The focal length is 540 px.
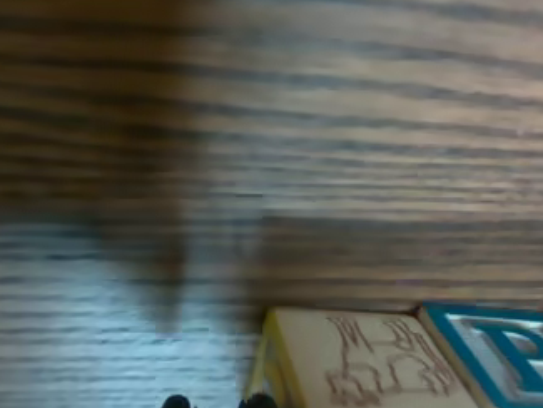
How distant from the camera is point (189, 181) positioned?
90 mm

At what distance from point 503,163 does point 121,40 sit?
0.069 metres

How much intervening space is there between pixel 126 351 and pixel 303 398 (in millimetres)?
38

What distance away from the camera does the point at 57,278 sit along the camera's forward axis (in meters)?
0.093

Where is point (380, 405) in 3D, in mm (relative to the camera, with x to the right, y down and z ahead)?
(17, 32, 87)

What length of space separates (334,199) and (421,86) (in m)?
0.023

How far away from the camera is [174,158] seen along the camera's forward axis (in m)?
0.088

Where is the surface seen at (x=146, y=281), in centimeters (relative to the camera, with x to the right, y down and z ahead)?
(-2.3, 1.4, 9.7)

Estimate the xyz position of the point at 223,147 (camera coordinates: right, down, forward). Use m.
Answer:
(-0.008, -0.009, 0.089)

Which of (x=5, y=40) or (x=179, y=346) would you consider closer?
(x=5, y=40)

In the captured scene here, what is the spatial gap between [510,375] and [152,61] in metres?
0.081

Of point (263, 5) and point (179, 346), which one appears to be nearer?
point (263, 5)

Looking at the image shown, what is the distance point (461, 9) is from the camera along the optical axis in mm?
87

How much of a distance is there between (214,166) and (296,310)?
3.4 cm

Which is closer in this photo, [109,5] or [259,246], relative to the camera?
[109,5]

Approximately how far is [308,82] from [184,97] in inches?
0.77

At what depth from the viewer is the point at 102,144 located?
84 mm

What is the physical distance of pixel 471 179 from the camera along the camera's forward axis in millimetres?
101

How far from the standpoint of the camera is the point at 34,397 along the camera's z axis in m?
0.104

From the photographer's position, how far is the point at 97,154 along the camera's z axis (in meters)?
0.085

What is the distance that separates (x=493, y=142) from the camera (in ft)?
0.324
